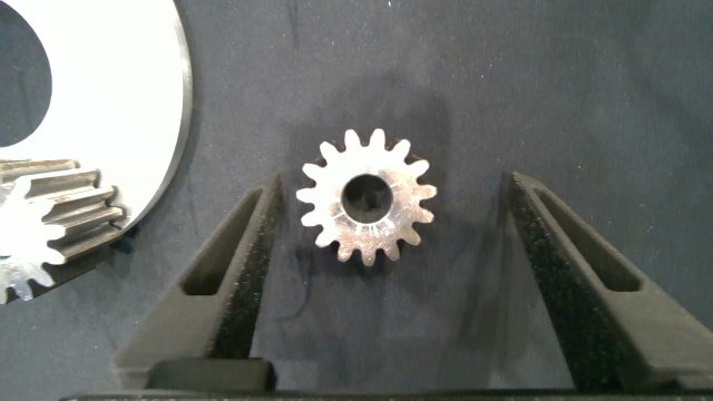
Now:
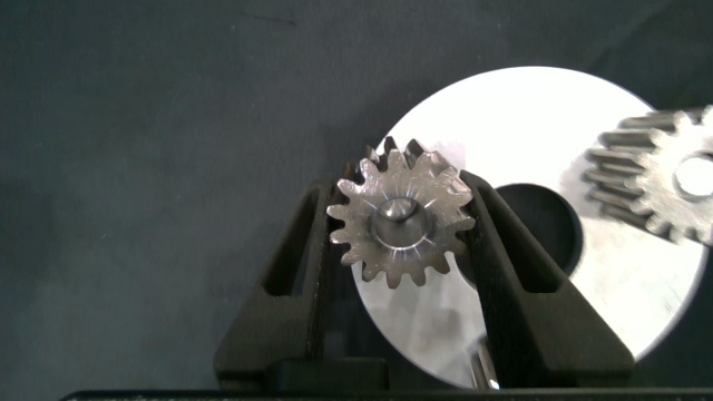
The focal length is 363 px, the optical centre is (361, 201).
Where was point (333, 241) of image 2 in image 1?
on the gripper
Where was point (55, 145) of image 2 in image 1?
out of view
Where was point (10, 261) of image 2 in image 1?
out of view
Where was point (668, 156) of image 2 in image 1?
out of view
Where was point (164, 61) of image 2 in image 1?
out of view
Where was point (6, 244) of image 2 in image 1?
out of view
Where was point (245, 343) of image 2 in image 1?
on the gripper
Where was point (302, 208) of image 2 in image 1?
on the gripper
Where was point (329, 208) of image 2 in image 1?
on the gripper
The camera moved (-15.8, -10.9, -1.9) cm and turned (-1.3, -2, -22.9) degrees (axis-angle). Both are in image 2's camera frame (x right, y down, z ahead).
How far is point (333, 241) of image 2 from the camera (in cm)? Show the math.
Same point in image 1: it moves with the camera, so can't triangulate
Depth ≈ 10.2 cm
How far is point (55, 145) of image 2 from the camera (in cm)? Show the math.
Same point in image 1: out of view, so can't triangulate
Depth ≈ 17.1 cm
